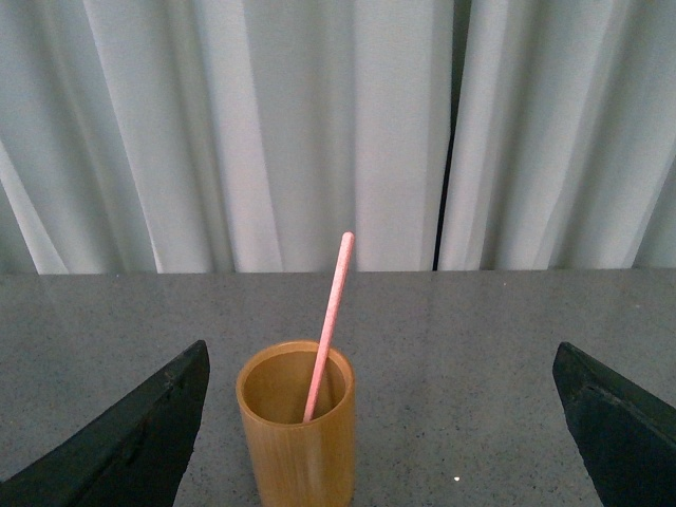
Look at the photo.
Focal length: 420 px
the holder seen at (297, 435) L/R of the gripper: left
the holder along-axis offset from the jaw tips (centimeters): 10
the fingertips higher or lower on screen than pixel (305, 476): higher
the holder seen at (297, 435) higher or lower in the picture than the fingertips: lower
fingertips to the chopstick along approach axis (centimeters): 17
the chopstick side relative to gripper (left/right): left
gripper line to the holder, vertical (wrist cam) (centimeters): 16 down
